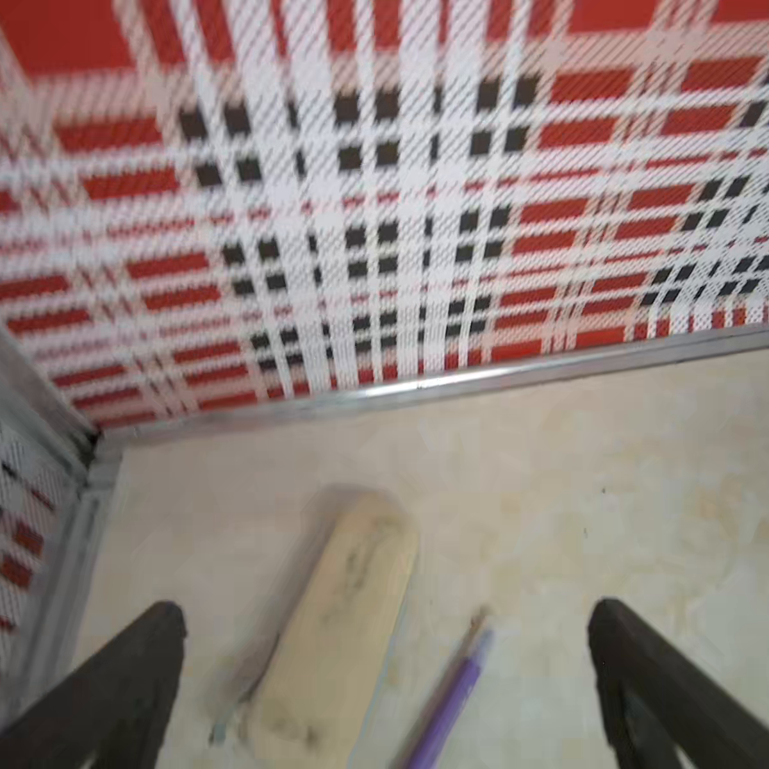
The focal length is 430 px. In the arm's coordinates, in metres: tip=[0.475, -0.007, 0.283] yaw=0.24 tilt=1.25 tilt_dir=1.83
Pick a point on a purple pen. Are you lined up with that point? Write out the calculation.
Purple pen: pixel (464, 679)
Spot straight below the gripper: (399, 766)
Offset right in the picture ~ 0.049 m
Offset up in the picture ~ 0.046 m
Picture right, in the arm's axes = (cos(yaw), sin(yaw)) = (cos(0.24), sin(0.24)) = (0.971, 0.238)
Picture up, in the arm's axes = (-sin(yaw), cos(yaw)) = (-0.238, 0.971)
Move = offset right * picture right + offset up * picture up = 0.049 * (0.971, 0.238) + 0.046 * (-0.238, 0.971) = (0.037, 0.056) m
Goal = tip + move = (0.475, -0.007) + (0.037, 0.056) = (0.512, 0.049) m
Length of the move = sqrt(0.037**2 + 0.056**2) = 0.067 m
Lined up (within 0.02 m)? 0.067 >= 0.02, so no
